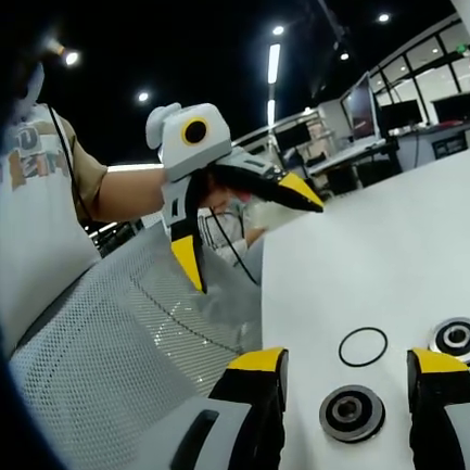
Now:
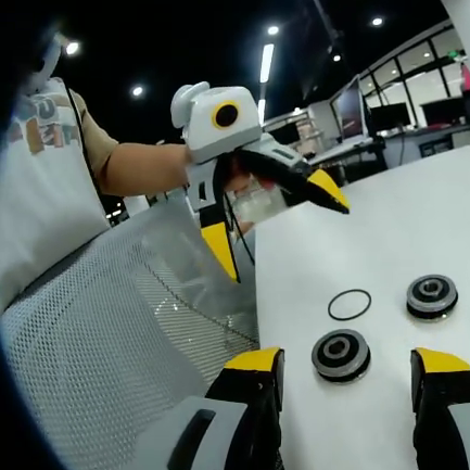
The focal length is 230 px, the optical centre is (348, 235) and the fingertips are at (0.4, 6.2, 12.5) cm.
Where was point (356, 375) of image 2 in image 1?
[370, 436]
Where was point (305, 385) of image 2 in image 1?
[318, 434]
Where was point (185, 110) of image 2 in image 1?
[157, 130]
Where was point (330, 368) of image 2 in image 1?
[342, 432]
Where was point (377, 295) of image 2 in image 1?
[392, 336]
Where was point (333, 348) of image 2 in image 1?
[344, 410]
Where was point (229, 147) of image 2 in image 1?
[202, 162]
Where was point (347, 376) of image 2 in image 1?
[360, 438]
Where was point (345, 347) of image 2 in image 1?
[357, 409]
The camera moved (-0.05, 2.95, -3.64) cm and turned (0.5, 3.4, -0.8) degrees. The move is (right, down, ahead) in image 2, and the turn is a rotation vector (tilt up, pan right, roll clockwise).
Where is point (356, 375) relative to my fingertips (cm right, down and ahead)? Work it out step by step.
In image 1: (370, 436)
Lens distortion: too large to triangulate
Depth: about 13.8 cm
Right of the camera: about 0.6 cm
Down from the camera: about 9.6 cm
Offset = (right, down, depth) - fingertips = (0.6, 9.6, 13.8) - (0.4, 6.2, 12.5) = (0.2, 3.4, 1.3) cm
Would closing now pinch that exact spot? no
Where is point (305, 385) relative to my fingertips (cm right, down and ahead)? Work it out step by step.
In image 1: (318, 434)
Lens distortion: too large to triangulate
Depth: about 14.4 cm
Right of the camera: about -3.2 cm
Down from the camera: about 11.3 cm
Offset = (right, down, depth) - fingertips = (-3.2, 11.3, 14.4) - (0.4, 6.2, 12.5) = (-3.6, 5.1, 1.9) cm
Would closing now pinch that exact spot? no
